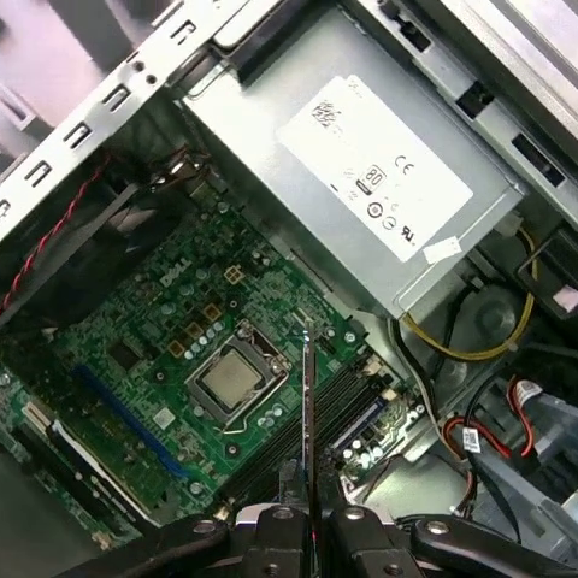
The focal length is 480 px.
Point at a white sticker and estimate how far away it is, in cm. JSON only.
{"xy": [348, 139], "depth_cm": 20.4}
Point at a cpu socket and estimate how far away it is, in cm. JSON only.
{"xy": [247, 367], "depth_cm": 34.1}
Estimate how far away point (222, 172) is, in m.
0.31
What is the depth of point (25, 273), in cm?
20.1
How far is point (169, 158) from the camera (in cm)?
27.3
